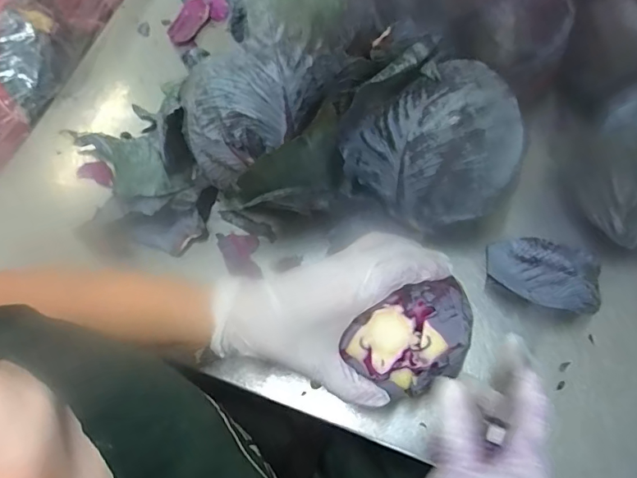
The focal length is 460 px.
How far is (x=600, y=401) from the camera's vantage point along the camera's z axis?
14.99 inches

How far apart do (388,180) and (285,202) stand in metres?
0.09

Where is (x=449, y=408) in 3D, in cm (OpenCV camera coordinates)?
(8.1, 10.4, 27.5)

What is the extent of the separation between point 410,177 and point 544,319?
0.19 metres

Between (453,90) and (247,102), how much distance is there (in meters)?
0.16

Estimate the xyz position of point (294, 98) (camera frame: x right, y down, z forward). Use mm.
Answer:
(-18, -109, 369)

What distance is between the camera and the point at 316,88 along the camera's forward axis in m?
0.38

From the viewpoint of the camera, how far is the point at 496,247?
0.44 meters

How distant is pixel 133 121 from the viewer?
555 mm

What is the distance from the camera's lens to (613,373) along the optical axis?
38.7cm

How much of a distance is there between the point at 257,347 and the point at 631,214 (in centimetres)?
32.5

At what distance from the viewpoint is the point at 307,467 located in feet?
1.33

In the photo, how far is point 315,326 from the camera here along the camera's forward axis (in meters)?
0.30

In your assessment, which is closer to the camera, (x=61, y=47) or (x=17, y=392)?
(x=17, y=392)

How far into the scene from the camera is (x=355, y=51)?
39.5 centimetres

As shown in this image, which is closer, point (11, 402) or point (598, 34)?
point (11, 402)

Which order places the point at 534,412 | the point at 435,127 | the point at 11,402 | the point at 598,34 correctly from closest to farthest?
the point at 11,402 < the point at 534,412 < the point at 435,127 < the point at 598,34

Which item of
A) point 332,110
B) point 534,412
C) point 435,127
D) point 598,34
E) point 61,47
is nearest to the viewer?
point 534,412

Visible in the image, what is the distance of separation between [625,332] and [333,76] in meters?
0.34

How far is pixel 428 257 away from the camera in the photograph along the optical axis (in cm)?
32.6

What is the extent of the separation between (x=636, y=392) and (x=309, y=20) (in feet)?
1.35

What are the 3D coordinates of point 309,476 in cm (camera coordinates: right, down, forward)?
(-0.8, 21.2, 39.8)
